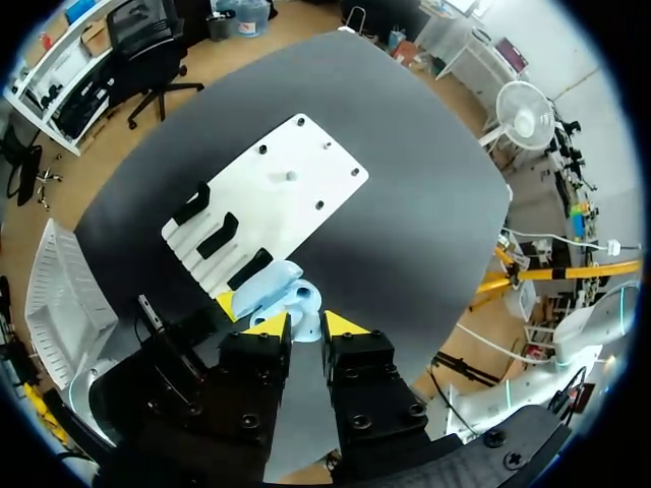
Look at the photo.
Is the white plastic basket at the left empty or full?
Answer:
It looks empty
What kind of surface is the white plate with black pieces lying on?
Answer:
It is lying on a dark grey tabletop.
Depth of pixel column 303, row 59 from the viewer?
Answer:
13.8 in
Is the camera more than 8 in away from the spot seen at column 304, row 303?
Answer:
no
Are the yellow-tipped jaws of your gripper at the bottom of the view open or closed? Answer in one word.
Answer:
Open
the case seen at column 267, row 285 further from lens than pixel column 393, row 315
Answer:
no
